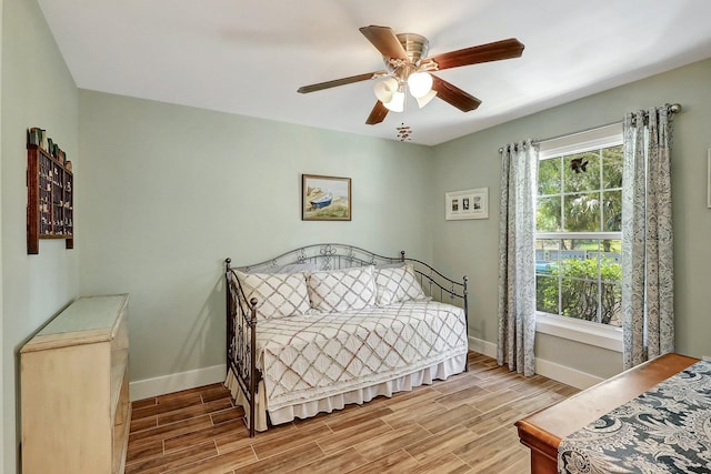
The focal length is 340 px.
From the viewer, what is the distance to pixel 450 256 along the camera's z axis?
412cm

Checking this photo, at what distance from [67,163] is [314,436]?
2.34 metres

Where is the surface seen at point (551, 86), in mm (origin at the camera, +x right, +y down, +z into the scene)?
(1490, -1148, 2590)

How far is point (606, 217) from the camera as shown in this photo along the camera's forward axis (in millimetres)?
2814

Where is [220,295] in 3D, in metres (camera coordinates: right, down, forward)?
(-1.22, 0.53, 3.09)

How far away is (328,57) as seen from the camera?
7.06 feet

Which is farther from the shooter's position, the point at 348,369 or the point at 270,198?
the point at 270,198

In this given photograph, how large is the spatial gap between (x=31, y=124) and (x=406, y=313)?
8.93ft

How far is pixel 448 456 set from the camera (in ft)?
6.71

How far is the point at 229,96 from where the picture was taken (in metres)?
2.74

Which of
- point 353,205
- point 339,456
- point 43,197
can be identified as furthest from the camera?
point 353,205

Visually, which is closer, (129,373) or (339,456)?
(339,456)

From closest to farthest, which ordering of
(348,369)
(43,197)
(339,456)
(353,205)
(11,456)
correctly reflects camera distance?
1. (11,456)
2. (43,197)
3. (339,456)
4. (348,369)
5. (353,205)

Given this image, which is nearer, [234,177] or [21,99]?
[21,99]

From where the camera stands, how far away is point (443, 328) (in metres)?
3.07

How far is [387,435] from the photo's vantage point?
2.26 metres

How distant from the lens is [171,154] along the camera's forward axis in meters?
2.89

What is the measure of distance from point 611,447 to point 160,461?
2.27 metres

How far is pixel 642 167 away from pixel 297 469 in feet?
9.93

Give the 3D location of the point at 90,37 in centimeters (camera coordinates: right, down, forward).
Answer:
(-151, -114, 194)

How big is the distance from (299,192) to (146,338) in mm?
1853

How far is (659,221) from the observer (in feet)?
7.60

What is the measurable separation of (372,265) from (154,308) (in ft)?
6.87
